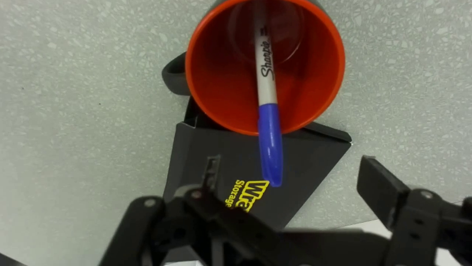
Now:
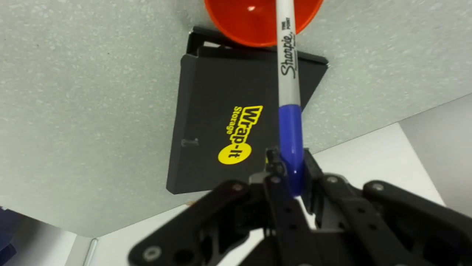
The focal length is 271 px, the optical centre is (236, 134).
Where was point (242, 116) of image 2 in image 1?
[245, 190]
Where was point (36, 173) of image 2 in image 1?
[14, 214]
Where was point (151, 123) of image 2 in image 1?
[142, 178]
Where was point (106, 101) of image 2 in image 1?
[94, 152]
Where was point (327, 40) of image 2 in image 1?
[352, 115]
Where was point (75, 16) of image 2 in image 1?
[65, 63]
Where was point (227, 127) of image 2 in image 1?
[226, 200]
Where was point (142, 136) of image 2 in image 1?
[131, 190]
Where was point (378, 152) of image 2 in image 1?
hidden
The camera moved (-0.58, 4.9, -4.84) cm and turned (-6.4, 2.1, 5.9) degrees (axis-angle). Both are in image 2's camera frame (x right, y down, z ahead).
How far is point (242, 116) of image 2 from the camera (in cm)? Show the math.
In image 1: (245, 190)
Lens distortion: small
Without the rotation = (245, 190) rotated by (6.4, -2.1, -5.9) degrees = (239, 158)
Parallax in y = 158 - 116 = 42 px
Pixels from centre = 158 - 134 = 24 px
Depth = (focal length * move down - pixels from centre * move ahead) / parallax = (271 * 4.9 - 24 * (-4.84)) / 42 = (1327.9 - (-116.16)) / 42 = 1444.06 / 42 = 34.4 cm
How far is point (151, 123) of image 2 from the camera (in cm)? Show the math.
In image 1: (142, 178)
Lens distortion: small
Without the rotation = (142, 178) rotated by (6.4, -2.1, -5.9) degrees = (136, 158)
Parallax in y = 158 - 123 = 35 px
Pixels from centre = 158 - 134 = 24 px
Depth = (focal length * move down - pixels from centre * move ahead) / parallax = (271 * 4.9 - 24 * (-4.84)) / 35 = (1327.9 - (-116.16)) / 35 = 1444.06 / 35 = 41.3 cm
